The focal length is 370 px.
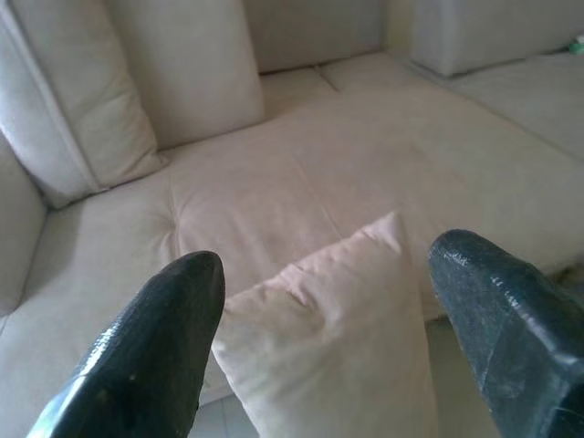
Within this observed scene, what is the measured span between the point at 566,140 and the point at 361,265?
0.746 metres

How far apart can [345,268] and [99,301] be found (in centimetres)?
43.3

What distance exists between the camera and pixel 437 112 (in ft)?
3.162

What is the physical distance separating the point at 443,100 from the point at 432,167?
31.4 centimetres

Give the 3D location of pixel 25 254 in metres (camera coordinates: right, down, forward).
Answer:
(-0.506, 0.056, 0.694)

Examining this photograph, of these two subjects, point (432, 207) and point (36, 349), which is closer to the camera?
point (36, 349)

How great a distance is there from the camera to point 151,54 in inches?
34.55

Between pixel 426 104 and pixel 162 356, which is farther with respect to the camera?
pixel 426 104

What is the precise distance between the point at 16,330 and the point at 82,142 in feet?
1.290

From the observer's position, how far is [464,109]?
0.966 meters

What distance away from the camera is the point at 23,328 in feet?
1.955

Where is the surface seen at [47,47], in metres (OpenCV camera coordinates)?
(-0.477, -0.344, 0.713)

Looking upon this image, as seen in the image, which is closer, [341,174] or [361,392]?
[361,392]

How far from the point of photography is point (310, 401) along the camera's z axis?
402mm

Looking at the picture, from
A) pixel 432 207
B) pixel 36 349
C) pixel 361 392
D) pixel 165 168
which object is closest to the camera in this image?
pixel 361 392

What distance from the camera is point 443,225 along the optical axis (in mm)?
683

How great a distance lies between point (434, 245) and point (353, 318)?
0.339 m

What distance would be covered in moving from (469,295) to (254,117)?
988 mm

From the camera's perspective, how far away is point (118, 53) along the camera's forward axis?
0.819 meters

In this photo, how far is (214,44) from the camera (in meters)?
0.908

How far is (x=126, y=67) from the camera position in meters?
0.838

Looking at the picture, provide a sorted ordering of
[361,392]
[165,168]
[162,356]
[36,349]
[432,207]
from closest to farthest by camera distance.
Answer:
[162,356]
[361,392]
[36,349]
[432,207]
[165,168]

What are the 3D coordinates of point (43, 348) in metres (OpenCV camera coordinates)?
(-0.385, 0.191, 0.568)
